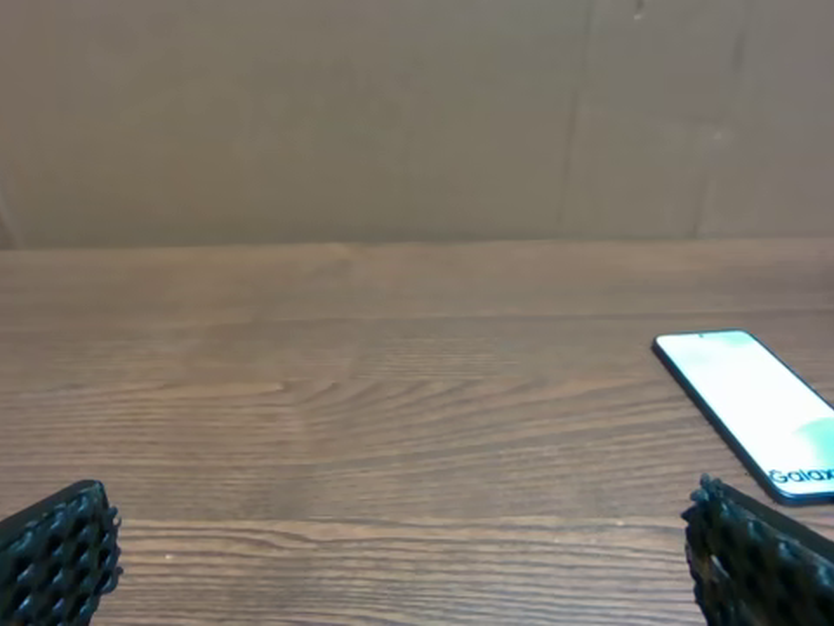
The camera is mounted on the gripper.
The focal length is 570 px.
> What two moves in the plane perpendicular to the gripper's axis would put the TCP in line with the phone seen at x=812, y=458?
Shift 24.1 cm right and 14.0 cm down.
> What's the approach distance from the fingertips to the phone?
Approx. 17.8 cm.
